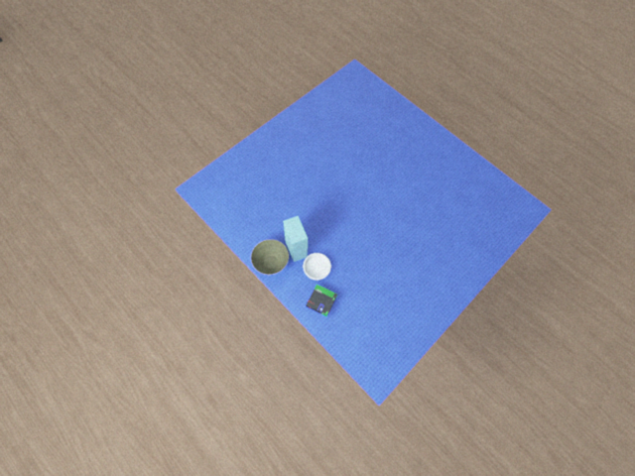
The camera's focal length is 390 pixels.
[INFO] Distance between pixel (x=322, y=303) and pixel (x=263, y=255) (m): 0.248
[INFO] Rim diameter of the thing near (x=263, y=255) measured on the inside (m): 0.113
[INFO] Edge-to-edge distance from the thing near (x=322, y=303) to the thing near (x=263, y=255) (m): 0.109
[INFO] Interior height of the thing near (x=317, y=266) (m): 0.022
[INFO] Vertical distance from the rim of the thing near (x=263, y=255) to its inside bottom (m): 0.051
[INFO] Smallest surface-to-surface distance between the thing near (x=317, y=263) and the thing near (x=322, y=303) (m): 0.016
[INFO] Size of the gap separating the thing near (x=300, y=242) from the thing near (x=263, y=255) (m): 0.010
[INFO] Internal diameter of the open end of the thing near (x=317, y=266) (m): 0.079
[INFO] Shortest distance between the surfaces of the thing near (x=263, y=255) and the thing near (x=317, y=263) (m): 0.054
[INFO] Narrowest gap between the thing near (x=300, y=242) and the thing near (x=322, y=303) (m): 0.102
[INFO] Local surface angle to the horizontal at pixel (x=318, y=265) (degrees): 1
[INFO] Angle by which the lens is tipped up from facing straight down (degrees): 23
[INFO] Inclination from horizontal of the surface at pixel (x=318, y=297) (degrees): 0
